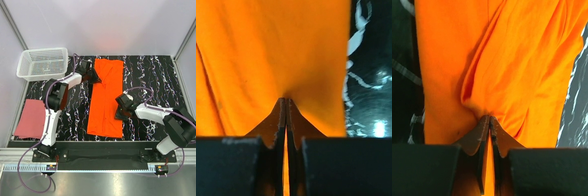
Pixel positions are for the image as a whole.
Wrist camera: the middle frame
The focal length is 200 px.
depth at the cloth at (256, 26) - 131 mm
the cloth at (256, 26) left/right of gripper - left
